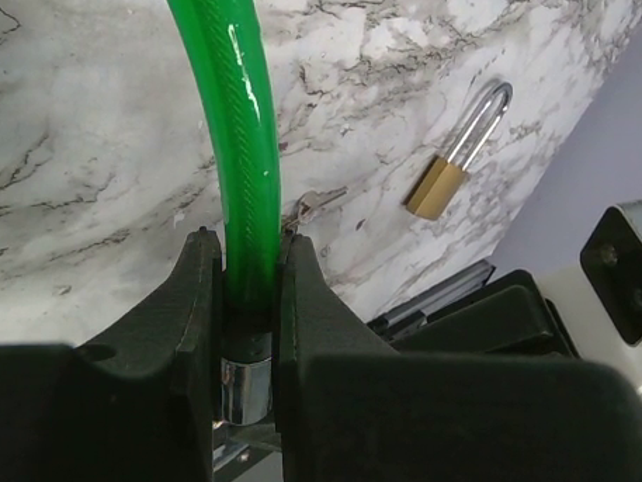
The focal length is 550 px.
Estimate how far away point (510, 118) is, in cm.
47.7
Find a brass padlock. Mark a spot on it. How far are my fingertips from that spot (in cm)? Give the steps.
Where the fingertips would meet: pixel (256, 248), depth ~ 14.9 cm
Brass padlock: pixel (447, 172), depth ~ 39.5 cm
Ahead = object depth - fingertip depth = 39.5 - 14.9 = 24.6 cm
Right of the fingertips ~ 12.6 cm
Down from the fingertips ~ -2.3 cm
Straight-line distance = sqrt(ahead**2 + right**2 + down**2) = sqrt(24.6**2 + 12.6**2 + (-2.3)**2) = 27.7 cm
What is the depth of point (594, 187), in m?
0.705
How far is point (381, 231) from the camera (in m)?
0.407
